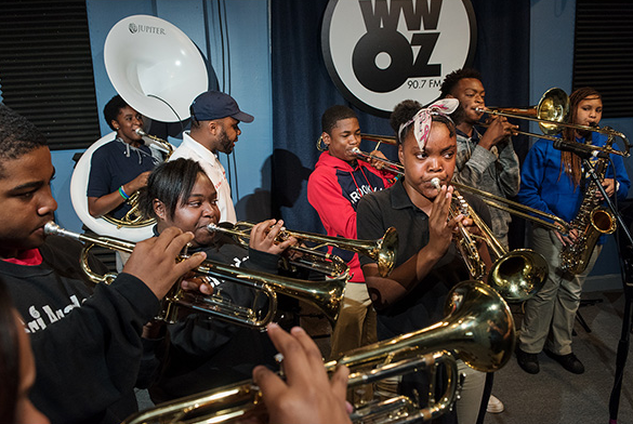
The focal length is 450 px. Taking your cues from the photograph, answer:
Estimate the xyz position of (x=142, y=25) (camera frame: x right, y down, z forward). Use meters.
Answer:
(-1.41, -1.51, 3.62)

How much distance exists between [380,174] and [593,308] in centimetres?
294

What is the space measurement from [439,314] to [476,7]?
11.9 feet

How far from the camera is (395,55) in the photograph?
432 centimetres

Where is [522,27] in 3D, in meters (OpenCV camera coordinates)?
(2.04, -1.83, 4.46)

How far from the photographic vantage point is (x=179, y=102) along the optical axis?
387 centimetres

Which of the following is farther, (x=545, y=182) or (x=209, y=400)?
(x=545, y=182)

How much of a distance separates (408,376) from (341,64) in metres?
3.20

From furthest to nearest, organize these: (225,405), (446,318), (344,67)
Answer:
1. (344,67)
2. (446,318)
3. (225,405)

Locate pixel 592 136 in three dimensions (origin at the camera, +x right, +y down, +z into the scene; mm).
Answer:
(2323, -633, 3780)

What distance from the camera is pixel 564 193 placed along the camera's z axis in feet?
12.2

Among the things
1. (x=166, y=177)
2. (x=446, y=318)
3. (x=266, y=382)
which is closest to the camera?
(x=266, y=382)

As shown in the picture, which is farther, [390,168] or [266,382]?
[390,168]

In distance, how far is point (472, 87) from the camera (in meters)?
3.63

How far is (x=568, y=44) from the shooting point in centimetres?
485

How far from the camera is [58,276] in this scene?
149 cm

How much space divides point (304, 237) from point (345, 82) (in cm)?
246

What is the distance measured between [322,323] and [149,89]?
2.69 metres

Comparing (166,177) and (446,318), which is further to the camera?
(166,177)

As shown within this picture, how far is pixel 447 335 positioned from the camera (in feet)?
4.65

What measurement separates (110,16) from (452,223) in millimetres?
3779

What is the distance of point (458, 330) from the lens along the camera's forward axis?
4.71 feet

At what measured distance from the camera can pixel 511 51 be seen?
14.8 feet
